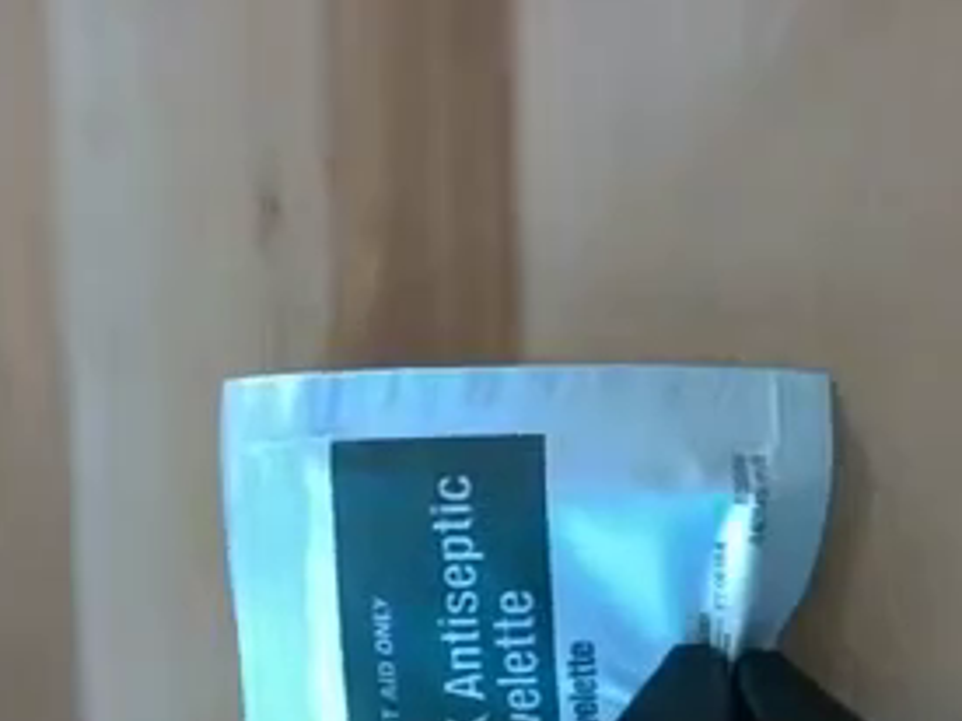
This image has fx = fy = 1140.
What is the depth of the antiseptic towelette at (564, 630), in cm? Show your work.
Physical size ≈ 4.7 cm
Opposite edges: (239, 647), (784, 619)
Size in pixels = √((784 - 239)² + (647 - 619)²) = 546 px
Depth = focal length × physical size / size in pixels = 1140 × 4.7 / 546 = 9.8 cm
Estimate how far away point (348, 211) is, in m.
0.098
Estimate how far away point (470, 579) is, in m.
0.097
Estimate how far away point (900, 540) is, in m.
0.100
